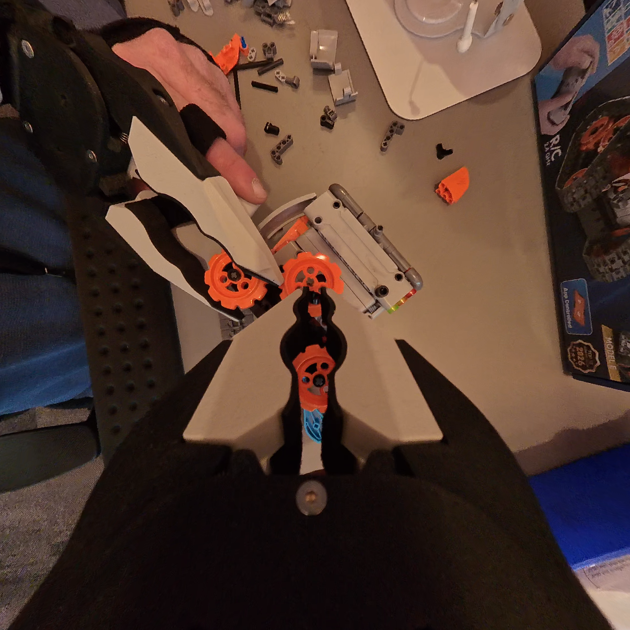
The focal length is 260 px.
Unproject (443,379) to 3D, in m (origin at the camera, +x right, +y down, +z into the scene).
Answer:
(0.039, 0.019, 0.080)

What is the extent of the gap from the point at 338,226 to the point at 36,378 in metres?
0.42

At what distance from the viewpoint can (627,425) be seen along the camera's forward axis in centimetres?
27.0

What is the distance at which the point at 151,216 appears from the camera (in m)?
0.16

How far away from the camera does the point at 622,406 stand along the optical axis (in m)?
0.27

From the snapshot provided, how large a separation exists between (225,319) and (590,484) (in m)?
0.38

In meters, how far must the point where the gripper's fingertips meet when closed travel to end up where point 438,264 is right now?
0.19

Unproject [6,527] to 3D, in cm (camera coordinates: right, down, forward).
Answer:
(-131.6, 90.6, 112.6)

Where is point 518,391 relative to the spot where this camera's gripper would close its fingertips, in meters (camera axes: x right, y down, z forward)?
(0.214, 0.095, 0.125)

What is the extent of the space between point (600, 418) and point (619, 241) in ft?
0.59

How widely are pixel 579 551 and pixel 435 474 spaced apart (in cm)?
24.0

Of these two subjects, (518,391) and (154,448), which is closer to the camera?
(154,448)

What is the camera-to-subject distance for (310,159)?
29.8cm

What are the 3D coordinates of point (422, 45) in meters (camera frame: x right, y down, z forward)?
(0.117, -0.294, 0.288)

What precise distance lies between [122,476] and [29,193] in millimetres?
403

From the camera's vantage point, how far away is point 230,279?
0.526 feet

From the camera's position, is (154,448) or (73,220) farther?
(73,220)

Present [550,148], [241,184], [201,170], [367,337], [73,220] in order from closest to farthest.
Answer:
1. [367,337]
2. [201,170]
3. [241,184]
4. [550,148]
5. [73,220]

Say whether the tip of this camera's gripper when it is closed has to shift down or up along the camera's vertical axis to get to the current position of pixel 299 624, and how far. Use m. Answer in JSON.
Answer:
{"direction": "down", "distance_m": 0.057}

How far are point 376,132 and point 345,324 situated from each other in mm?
286

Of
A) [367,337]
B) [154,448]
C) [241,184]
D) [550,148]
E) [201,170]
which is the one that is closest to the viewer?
[154,448]

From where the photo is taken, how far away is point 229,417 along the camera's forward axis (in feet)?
0.22

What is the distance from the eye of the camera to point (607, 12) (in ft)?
0.69

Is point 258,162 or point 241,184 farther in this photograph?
point 258,162

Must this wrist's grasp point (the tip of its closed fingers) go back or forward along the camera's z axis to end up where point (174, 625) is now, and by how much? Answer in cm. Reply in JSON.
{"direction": "back", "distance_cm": 11.6}

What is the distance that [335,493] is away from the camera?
1.98 inches

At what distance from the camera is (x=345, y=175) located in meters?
0.29
